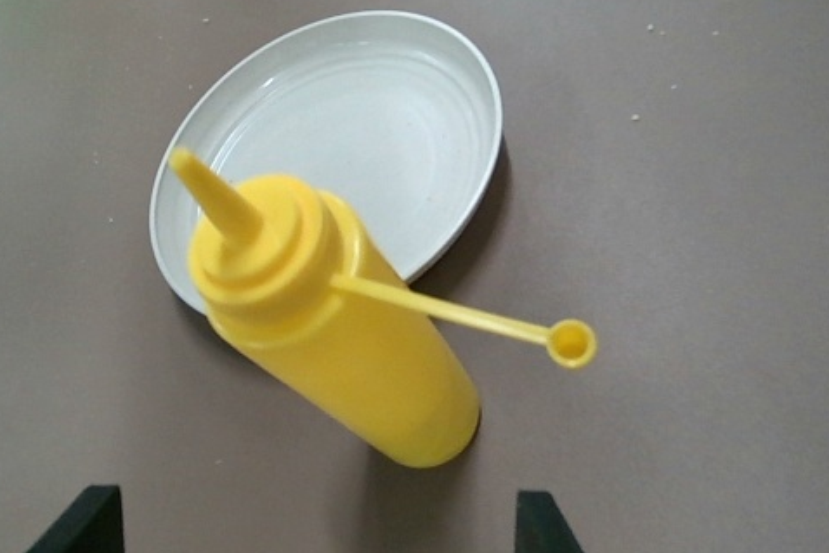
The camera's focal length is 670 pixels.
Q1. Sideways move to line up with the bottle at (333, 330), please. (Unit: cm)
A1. right: 0.2 centimeters

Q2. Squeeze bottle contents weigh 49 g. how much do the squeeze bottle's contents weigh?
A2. The squeeze bottle's contents weigh 49 g.

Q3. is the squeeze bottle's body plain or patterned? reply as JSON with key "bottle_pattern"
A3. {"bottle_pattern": "plain"}

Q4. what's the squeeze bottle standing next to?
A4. a white plate

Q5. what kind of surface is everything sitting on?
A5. plain grayish-brown flat surface

